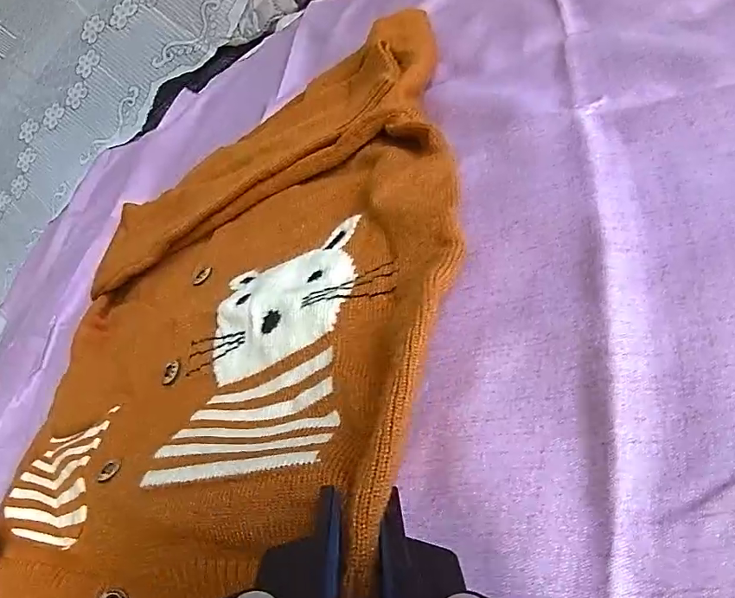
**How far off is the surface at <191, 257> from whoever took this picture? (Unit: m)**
0.316 meters

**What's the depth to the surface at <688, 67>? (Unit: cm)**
17.3 centimeters

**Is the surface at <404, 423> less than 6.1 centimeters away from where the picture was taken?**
no

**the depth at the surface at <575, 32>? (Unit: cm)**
24.2 centimeters

